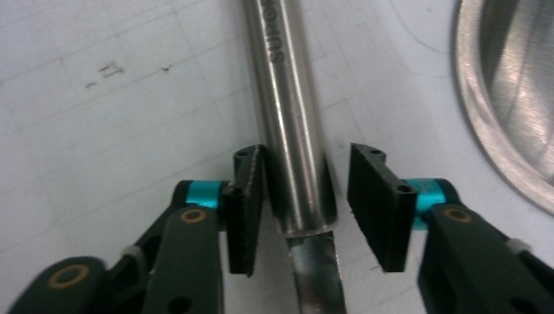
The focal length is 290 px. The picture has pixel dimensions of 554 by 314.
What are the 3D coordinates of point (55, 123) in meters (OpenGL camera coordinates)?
(-0.085, 0.013, -0.108)

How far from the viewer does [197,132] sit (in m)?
0.110

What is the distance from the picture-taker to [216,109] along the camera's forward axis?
0.361 ft

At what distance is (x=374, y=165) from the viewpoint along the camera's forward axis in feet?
0.245

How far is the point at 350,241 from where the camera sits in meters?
0.111

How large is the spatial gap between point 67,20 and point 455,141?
0.160 meters

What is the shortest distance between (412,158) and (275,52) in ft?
0.220

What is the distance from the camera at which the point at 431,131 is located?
0.371 ft

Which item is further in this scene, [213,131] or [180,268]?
[213,131]

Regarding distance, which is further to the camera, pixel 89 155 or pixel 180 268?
pixel 89 155

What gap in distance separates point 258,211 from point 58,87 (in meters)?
0.093

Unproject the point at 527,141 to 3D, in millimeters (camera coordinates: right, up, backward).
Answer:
(98, 6, -110)

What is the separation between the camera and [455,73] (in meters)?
0.114

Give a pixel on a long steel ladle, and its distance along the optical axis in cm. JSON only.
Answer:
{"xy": [292, 131], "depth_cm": 9.5}

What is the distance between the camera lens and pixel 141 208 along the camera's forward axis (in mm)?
108

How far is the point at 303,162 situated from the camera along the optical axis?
95mm

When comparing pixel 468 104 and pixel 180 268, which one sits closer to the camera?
pixel 180 268

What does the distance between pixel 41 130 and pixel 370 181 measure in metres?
0.120
